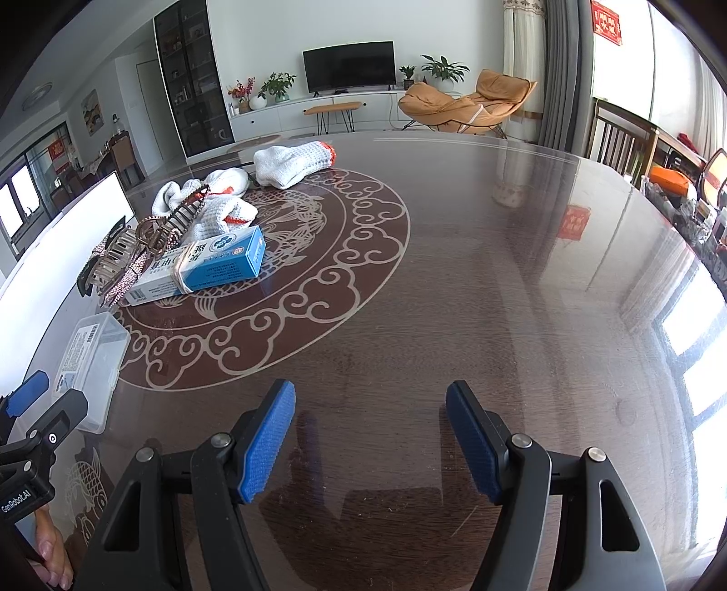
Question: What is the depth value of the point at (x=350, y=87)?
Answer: In this image, the depth of the point at (x=350, y=87) is roughly 80.5 inches.

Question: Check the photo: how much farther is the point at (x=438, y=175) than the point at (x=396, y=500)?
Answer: The front-to-back separation from the point at (x=396, y=500) back to the point at (x=438, y=175) is 8.0 inches.

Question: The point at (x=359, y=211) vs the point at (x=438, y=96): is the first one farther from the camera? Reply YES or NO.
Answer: NO.

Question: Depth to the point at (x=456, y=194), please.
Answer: The distance from the camera to the point at (x=456, y=194) is 10.6 inches.

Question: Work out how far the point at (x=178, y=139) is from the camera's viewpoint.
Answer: The point at (x=178, y=139) is at a depth of 106.0 inches.

